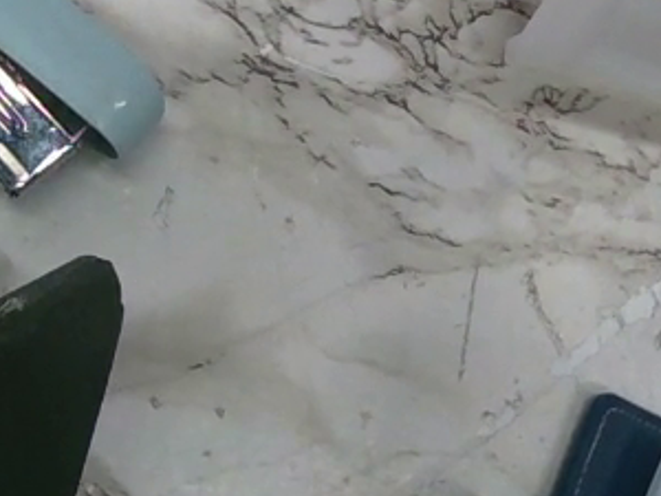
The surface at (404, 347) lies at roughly 24.3 centimeters from the camera.
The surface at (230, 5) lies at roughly 22.4 centimeters from the camera.
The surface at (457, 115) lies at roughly 24.6 centimeters from the camera.
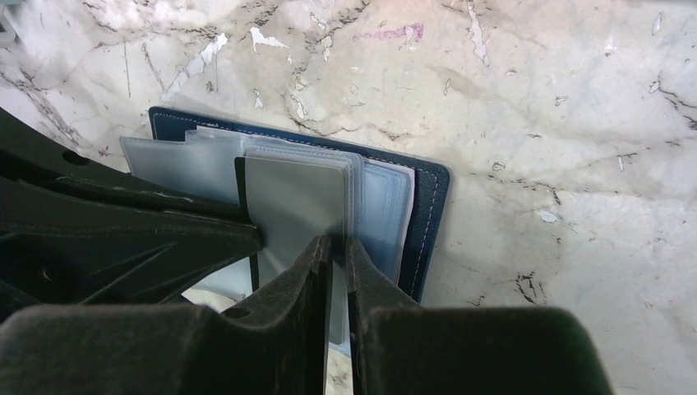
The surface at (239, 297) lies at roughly 21.5 centimeters from the camera.
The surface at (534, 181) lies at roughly 11.8 centimeters from the camera.
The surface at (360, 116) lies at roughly 14.0 centimeters from the camera.
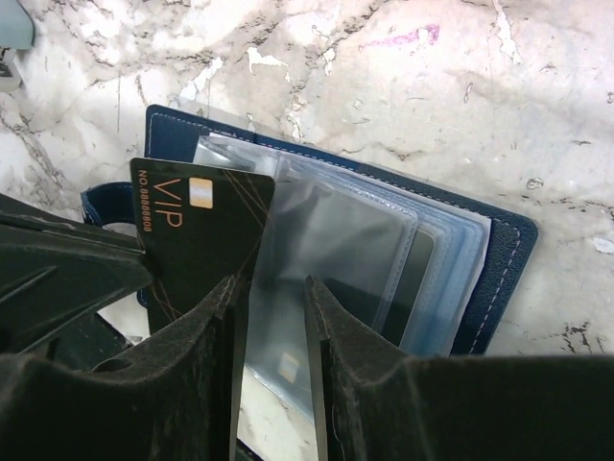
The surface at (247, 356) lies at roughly 17.8 centimeters from the camera.
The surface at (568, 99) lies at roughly 11.1 centimeters from the camera.
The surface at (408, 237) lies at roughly 13.4 centimeters from the camera.
